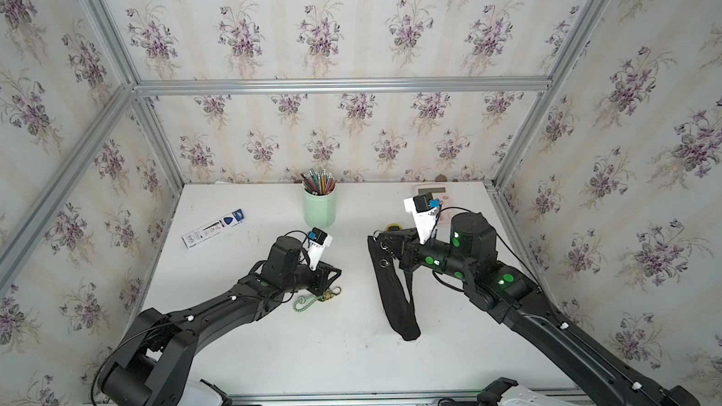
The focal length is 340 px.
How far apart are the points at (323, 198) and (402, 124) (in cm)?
37.8
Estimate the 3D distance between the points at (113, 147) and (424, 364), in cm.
99.2
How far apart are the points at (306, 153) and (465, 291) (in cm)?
76.7
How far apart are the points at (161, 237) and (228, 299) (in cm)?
70.0
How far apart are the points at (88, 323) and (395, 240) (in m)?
0.754
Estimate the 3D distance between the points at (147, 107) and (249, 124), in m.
0.297
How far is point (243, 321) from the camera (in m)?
0.591
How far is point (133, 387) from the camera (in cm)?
43.1
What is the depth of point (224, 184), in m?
1.255
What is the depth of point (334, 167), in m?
1.230
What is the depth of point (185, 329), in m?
0.466
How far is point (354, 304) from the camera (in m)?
0.928
